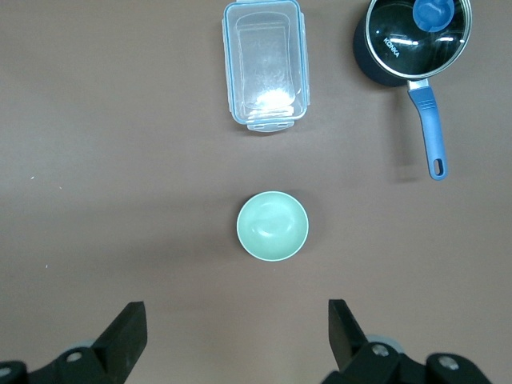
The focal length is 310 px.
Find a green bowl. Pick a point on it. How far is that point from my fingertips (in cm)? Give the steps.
Where the fingertips would meet: pixel (237, 305), depth: about 16.4 cm
Green bowl: pixel (273, 224), depth: about 62.5 cm
Ahead = object depth - fingertip depth = 62.5 - 16.4 = 46.1 cm
Right of the fingertips: about 4.1 cm
Down from the fingertips: about 0.3 cm
Straight-line distance = sqrt(ahead^2 + right^2 + down^2) = sqrt(46.1^2 + 4.1^2 + 0.3^2) = 46.3 cm
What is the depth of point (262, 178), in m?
0.622
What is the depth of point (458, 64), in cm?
58.7
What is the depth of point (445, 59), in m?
0.517
